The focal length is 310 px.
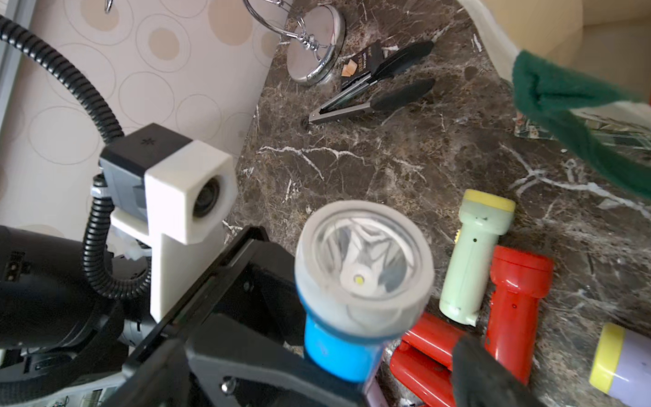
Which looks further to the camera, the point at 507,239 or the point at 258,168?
the point at 258,168

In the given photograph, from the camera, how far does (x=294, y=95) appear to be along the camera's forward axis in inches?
24.06

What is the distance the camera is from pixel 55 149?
1.840 feet

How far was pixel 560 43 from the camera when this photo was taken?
0.774 ft

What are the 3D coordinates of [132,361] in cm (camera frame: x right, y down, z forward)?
(-8.5, 6.4, 13.9)

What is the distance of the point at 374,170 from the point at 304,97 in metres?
0.24

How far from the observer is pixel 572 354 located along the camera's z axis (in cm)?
27.2

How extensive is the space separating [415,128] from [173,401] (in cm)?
38.5

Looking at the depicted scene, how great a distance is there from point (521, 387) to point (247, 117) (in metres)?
0.78

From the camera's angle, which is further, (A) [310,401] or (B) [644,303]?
(B) [644,303]

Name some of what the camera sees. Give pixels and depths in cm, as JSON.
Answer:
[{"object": "small card", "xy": [366, 63], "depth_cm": 46.6}]

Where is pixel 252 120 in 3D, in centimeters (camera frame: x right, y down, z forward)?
(-17.4, -18.5, 71.7)

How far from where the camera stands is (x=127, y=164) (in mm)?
115

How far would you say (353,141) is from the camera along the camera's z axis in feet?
1.57

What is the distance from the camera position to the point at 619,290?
256 millimetres

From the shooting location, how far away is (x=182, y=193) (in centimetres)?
11.2

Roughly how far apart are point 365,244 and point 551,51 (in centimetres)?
24.1

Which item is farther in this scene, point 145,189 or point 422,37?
point 422,37
